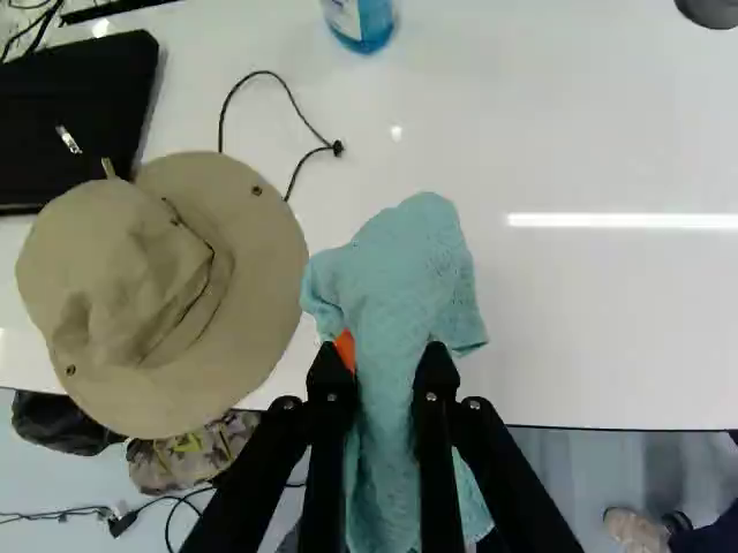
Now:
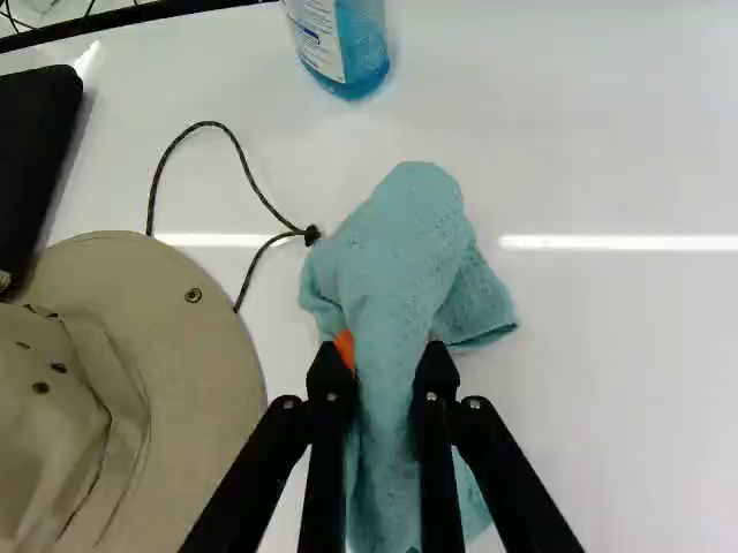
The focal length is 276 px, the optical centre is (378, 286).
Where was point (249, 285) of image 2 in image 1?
[295, 183]
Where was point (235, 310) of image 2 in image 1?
[285, 200]
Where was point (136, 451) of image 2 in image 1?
[228, 278]
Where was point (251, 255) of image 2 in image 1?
[296, 163]
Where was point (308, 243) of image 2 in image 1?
[336, 154]
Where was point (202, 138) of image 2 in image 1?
[258, 82]
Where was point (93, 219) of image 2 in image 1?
[177, 143]
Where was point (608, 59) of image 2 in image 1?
[561, 20]
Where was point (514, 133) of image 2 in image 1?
[486, 76]
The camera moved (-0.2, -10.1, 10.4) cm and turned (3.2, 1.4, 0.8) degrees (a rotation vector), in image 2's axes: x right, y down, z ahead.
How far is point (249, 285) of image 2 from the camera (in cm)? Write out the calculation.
Same point in image 1: (295, 183)
Lens distortion: small
Corrected for the turn = (295, 183) rotated by (-3.2, -1.4, -0.8) degrees = (288, 201)
Shift in y = 201 - 285 = -84 px
Pixels from centre = 201 - 286 = -85 px
Depth = (focal length * move down - pixels from centre * move ahead) / shift = (276 * (-10.1) - (-85) * 10.4) / (-84) = (-2787.6 - (-884)) / (-84) = -1903.6 / (-84) = 22.7 cm
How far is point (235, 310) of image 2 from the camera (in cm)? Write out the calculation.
Same point in image 1: (285, 200)
Lens distortion: small
Corrected for the turn = (285, 200) rotated by (-3.2, -1.4, -0.8) degrees = (278, 217)
Shift in y = 217 - 310 = -93 px
Pixels from centre = 217 - 286 = -69 px
Depth = (focal length * move down - pixels from centre * move ahead) / shift = (276 * (-10.1) - (-69) * 10.4) / (-93) = (-2787.6 - (-717.6)) / (-93) = -2070 / (-93) = 22.3 cm
